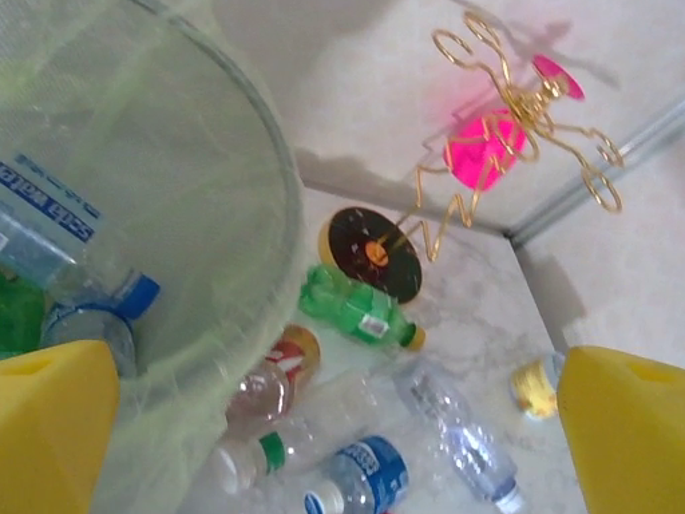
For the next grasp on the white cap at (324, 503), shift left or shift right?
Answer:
left
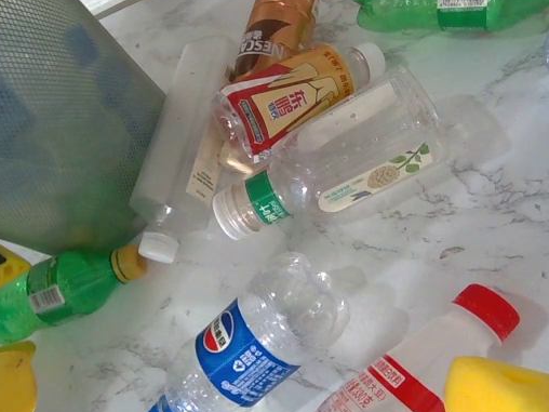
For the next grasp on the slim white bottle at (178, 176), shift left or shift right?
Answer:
left
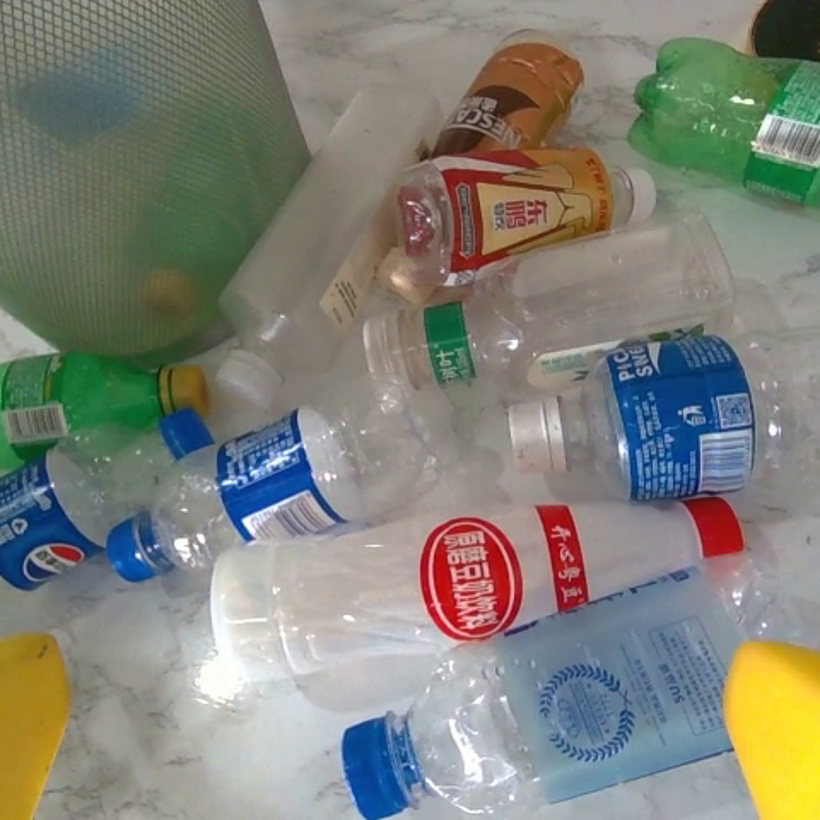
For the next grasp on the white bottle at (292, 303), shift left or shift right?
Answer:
left
